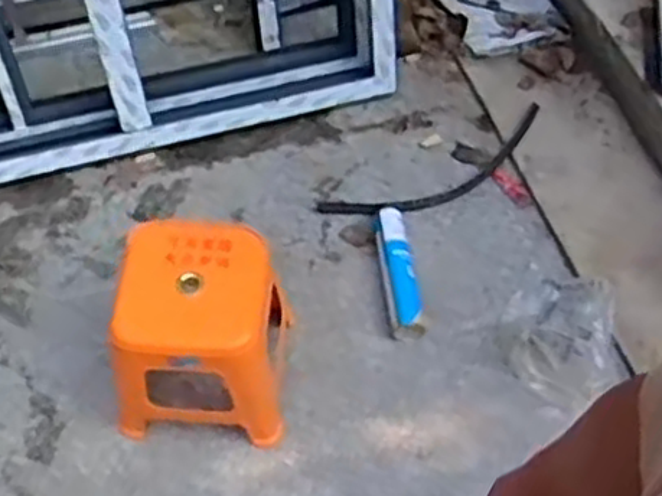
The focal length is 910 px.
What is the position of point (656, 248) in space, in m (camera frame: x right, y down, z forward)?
(0.688, 0.002, 1.914)

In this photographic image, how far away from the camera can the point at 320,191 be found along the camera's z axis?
201.4 cm

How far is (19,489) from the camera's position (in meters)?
1.617

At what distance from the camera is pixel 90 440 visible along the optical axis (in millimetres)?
1681

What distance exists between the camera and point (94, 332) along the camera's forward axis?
1.793 metres

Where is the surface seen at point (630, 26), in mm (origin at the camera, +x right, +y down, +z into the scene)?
(741, -547, 2241)

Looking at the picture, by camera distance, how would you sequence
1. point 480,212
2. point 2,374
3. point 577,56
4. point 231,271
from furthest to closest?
1. point 577,56
2. point 480,212
3. point 2,374
4. point 231,271

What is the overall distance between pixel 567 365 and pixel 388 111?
738mm

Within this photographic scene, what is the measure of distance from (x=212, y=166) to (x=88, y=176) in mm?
273

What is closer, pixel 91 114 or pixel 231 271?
pixel 231 271

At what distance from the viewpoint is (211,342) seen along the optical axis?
4.951ft

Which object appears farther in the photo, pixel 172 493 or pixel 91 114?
pixel 91 114

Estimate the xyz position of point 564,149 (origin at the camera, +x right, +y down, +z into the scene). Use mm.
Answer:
(525, -222, 2041)

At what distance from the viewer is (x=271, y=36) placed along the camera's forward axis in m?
2.184

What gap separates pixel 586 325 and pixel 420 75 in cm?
76.5

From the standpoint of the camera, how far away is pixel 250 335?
1492 mm

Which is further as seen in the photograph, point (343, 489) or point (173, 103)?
point (173, 103)

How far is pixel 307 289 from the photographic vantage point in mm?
1868

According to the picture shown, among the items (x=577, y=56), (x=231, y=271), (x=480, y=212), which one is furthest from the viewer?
(x=577, y=56)

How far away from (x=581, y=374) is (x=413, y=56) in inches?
35.45

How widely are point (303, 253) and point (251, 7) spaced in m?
0.698

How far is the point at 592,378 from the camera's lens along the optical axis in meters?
1.756

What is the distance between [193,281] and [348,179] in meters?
0.606
